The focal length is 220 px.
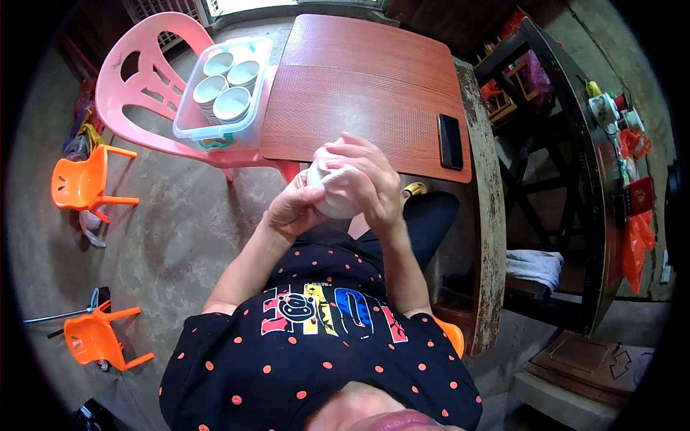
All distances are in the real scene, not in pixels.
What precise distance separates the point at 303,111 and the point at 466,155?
18.81 inches

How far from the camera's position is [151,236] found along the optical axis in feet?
2.769

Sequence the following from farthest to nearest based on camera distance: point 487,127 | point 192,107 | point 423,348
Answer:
1. point 487,127
2. point 192,107
3. point 423,348

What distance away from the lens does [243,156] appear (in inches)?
23.35

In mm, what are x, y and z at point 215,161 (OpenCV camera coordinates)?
(-391, -160, 569)

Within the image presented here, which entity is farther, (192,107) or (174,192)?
(174,192)

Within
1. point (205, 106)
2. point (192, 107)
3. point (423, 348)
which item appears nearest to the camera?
point (423, 348)

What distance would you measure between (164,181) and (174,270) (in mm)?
490

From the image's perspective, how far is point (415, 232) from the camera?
0.577 meters

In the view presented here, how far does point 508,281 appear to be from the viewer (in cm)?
68.3

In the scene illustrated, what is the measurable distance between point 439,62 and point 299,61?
0.483 m

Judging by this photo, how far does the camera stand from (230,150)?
57.3 centimetres

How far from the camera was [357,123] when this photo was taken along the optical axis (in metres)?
0.523

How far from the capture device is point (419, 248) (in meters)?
0.547

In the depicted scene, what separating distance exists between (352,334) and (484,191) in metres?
0.610

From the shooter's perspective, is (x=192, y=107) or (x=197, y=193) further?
(x=197, y=193)

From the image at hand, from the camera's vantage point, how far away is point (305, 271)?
1.301 feet

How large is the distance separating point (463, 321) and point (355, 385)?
2.126ft

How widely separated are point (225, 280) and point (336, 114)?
0.451 metres

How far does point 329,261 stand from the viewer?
1.411 ft

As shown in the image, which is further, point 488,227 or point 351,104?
point 488,227

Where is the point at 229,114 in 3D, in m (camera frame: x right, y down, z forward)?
(-0.275, -0.236, 0.436)

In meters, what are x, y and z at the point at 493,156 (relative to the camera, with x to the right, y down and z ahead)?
(0.523, -0.204, 0.631)
